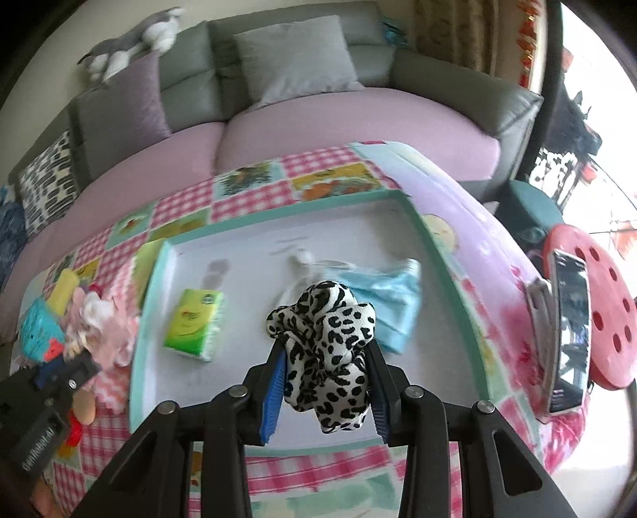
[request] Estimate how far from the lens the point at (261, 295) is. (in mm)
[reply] approx. 229 mm
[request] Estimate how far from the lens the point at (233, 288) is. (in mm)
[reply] approx. 238 mm
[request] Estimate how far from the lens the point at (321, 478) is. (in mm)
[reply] approx. 139 mm
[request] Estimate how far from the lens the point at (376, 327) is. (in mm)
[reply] approx. 171 mm
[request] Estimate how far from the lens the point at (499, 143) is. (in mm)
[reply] approx. 531 mm
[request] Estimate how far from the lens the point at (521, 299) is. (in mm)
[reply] approx. 200 mm
